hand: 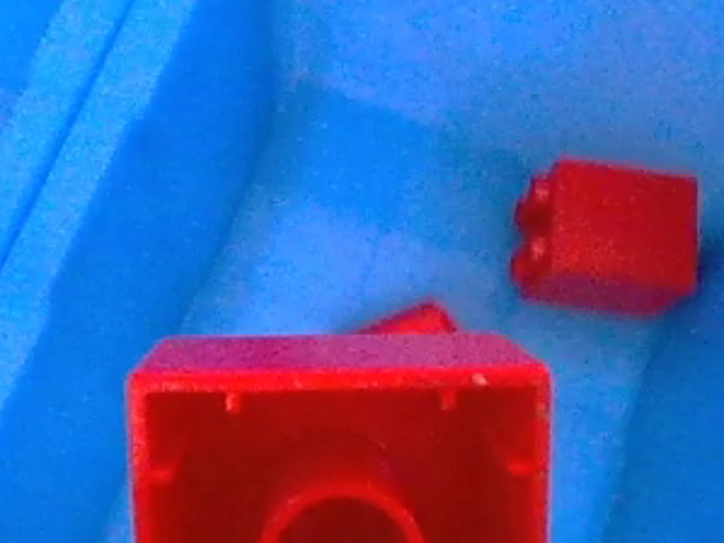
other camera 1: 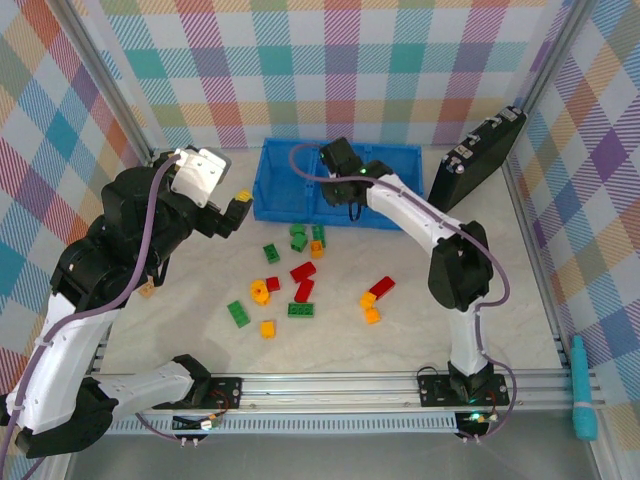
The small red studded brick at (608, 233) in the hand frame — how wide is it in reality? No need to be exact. 5 centimetres.
